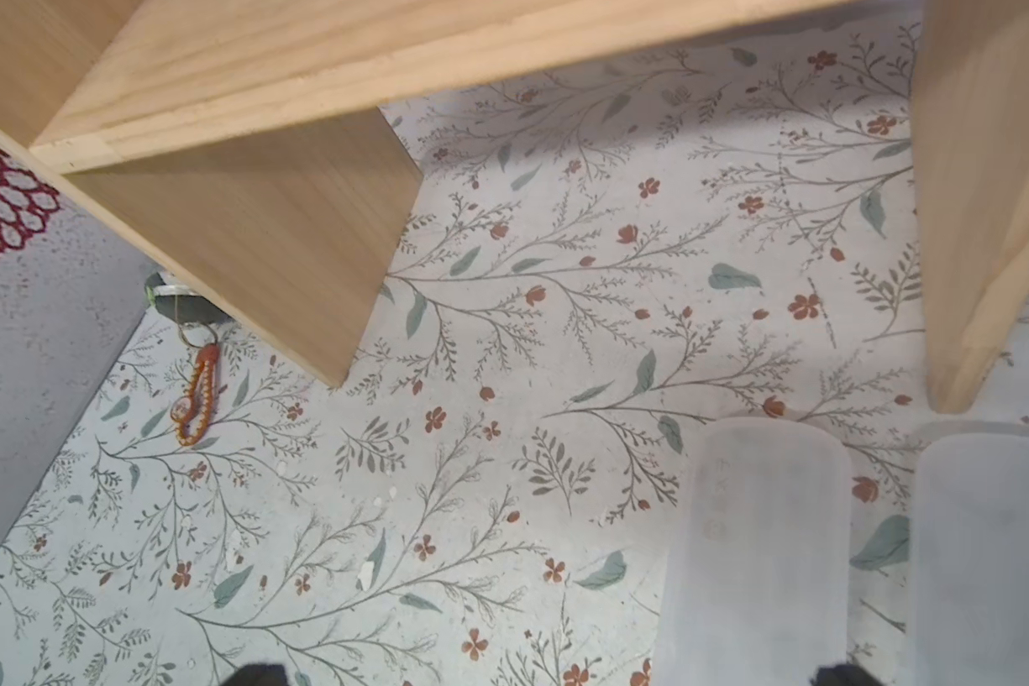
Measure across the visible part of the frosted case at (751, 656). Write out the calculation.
Actual size ~ 8.0 cm
Edge pixels: (654, 654), (844, 658)
Size in the image = sqrt((844 - 654)**2 + (658 - 654)**2) = 190 px
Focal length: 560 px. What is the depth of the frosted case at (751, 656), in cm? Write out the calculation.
Distance from the camera = focal length * actual size / size in the image = 560 * 8.0 / 190 = 23.6 cm
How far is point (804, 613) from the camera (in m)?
0.248
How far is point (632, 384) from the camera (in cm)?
33.3
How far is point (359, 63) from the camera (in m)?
0.172
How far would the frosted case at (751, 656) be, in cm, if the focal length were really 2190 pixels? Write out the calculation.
Distance from the camera = focal length * actual size / size in the image = 2190 * 8.0 / 190 = 92.2 cm
